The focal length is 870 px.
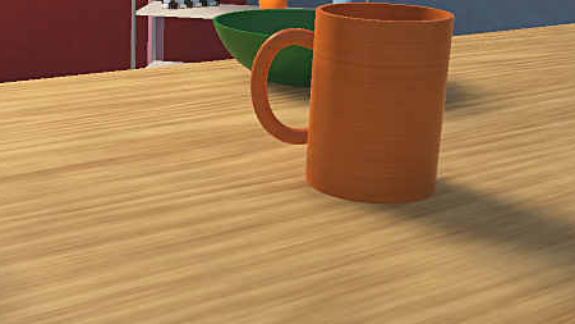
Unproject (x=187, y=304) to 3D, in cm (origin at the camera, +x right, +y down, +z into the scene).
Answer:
(-4.2, 6.0, 36.6)

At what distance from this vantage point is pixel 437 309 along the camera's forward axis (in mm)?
378

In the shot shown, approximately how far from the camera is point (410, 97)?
48.3 cm

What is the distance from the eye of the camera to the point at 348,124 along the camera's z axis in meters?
0.489

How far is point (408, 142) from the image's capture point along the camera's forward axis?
1.610ft

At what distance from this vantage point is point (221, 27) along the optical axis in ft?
2.479

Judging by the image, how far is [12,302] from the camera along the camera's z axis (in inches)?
13.99

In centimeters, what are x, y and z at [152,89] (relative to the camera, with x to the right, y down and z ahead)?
(-11.5, -6.2, 73.9)

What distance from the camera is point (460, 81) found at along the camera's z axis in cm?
82.9

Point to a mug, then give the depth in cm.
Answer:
(367, 99), 48.1 cm

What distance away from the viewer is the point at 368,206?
1.617 feet
